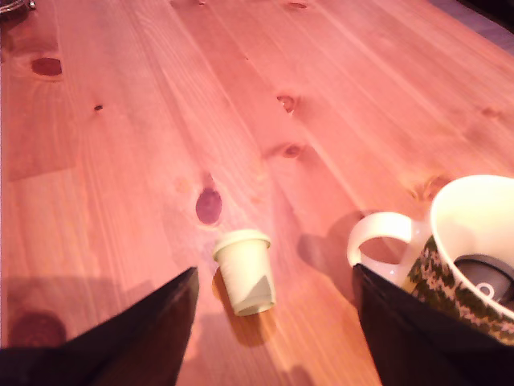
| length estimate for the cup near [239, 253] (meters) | 0.049 |
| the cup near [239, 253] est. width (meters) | 0.028 |
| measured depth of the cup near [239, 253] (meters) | 0.204 |
